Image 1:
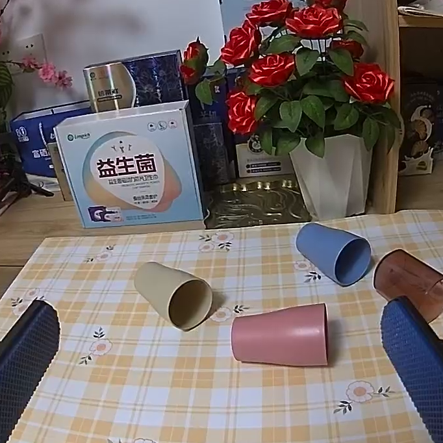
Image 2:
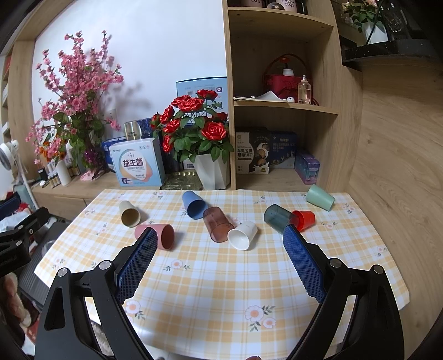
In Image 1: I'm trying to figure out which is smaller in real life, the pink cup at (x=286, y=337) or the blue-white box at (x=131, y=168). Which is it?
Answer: The pink cup
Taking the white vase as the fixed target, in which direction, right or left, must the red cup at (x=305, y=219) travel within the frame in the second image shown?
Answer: Left
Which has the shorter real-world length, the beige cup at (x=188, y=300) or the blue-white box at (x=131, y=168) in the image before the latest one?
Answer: The beige cup
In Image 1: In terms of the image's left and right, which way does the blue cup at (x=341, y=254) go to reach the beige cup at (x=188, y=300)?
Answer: Left
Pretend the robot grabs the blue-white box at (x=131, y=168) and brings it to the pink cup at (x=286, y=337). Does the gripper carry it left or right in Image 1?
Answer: Right
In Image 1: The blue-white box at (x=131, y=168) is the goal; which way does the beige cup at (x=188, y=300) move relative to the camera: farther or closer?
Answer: Farther
